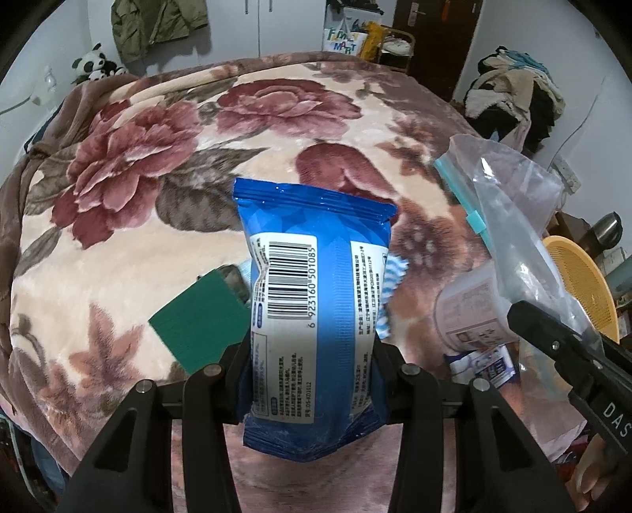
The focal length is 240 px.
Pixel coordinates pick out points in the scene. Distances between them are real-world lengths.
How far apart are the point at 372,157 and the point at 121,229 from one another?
51.8cm

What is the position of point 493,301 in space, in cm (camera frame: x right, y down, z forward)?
(17.3, 3.7, 18.8)

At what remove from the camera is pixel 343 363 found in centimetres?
8.4

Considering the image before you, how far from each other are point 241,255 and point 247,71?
0.782 meters

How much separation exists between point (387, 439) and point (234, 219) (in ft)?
1.190

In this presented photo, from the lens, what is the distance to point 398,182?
16.04 inches

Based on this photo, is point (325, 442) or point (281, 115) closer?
point (325, 442)

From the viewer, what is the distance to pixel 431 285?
11.98 inches

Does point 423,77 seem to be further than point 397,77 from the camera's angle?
Yes

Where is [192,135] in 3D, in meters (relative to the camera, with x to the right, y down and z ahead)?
(-0.310, -0.323, 0.497)

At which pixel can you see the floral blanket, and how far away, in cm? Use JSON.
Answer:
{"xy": [158, 158], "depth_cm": 44.5}

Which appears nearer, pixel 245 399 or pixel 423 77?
pixel 245 399

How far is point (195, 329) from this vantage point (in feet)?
0.717

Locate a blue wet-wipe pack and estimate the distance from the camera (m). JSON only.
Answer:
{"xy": [316, 284], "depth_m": 0.086}

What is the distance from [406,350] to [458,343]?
0.230 ft

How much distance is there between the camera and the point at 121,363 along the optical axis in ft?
0.762

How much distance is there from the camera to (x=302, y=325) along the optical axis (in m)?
0.082

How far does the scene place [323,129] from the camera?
49.3cm

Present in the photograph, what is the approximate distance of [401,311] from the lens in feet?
0.926
